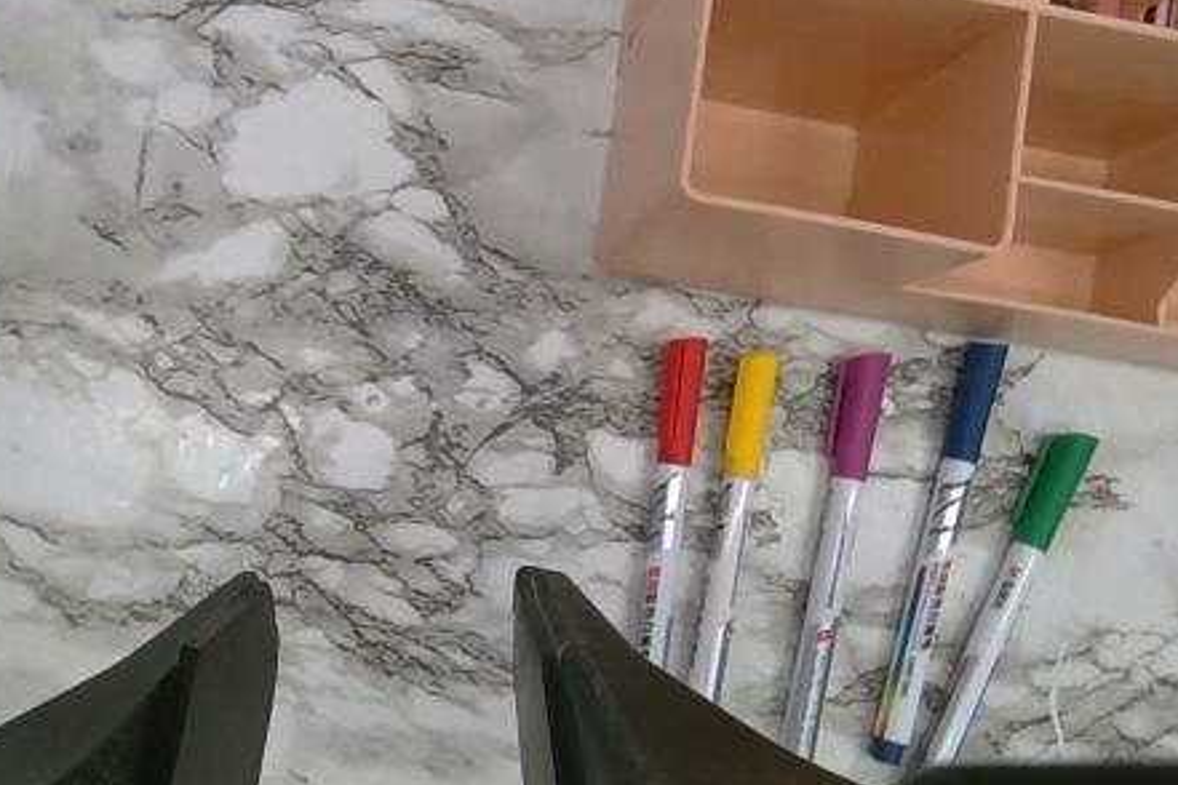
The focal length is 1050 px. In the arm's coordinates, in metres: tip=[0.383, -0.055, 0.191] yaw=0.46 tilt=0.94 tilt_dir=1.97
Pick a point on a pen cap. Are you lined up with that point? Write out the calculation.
Pen cap: pixel (1064, 455)
Where the gripper would land if lowered vertically: (366, 556)
Offset right in the picture ~ 0.224 m
Offset up in the picture ~ 0.032 m
Picture right, in the arm's axes = (cos(yaw), sin(yaw)) = (cos(0.46), sin(0.46)) = (0.896, 0.444)
Picture up, in the arm's axes = (-sin(yaw), cos(yaw)) = (-0.444, 0.896)
Move = offset right * picture right + offset up * picture up = 0.224 * (0.896, 0.444) + 0.032 * (-0.444, 0.896) = (0.186, 0.128) m
Goal = tip + move = (0.383, -0.055) + (0.186, 0.128) = (0.569, 0.073) m
Distance to move = sqrt(0.186**2 + 0.128**2) = 0.226 m
Lined up (within 0.02 m)? 0.226 >= 0.02, so no
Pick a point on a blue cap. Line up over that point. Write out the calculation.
Blue cap: pixel (981, 367)
Where the gripper would land if lowered vertically: (366, 556)
Offset right in the picture ~ 0.196 m
Offset up in the picture ~ 0.059 m
Picture right, in the arm's axes = (cos(yaw), sin(yaw)) = (cos(0.46), sin(0.46)) = (0.896, 0.444)
Picture up, in the arm's axes = (-sin(yaw), cos(yaw)) = (-0.444, 0.896)
Move = offset right * picture right + offset up * picture up = 0.196 * (0.896, 0.444) + 0.059 * (-0.444, 0.896) = (0.149, 0.140) m
Goal = tip + move = (0.383, -0.055) + (0.149, 0.140) = (0.532, 0.085) m
Distance to move = sqrt(0.149**2 + 0.140**2) = 0.204 m
Lined up to begin with (within 0.02 m)? 0.204 >= 0.02, so no
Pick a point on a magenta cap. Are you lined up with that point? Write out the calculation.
Magenta cap: pixel (864, 375)
Where the gripper would land if lowered vertically: (366, 556)
Offset right in the picture ~ 0.156 m
Offset up in the picture ~ 0.056 m
Picture right, in the arm's axes = (cos(yaw), sin(yaw)) = (cos(0.46), sin(0.46)) = (0.896, 0.444)
Picture up, in the arm's axes = (-sin(yaw), cos(yaw)) = (-0.444, 0.896)
Move = offset right * picture right + offset up * picture up = 0.156 * (0.896, 0.444) + 0.056 * (-0.444, 0.896) = (0.115, 0.119) m
Goal = tip + move = (0.383, -0.055) + (0.115, 0.119) = (0.498, 0.064) m
Distance to move = sqrt(0.115**2 + 0.119**2) = 0.165 m
Lined up (within 0.02 m)? 0.165 >= 0.02, so no
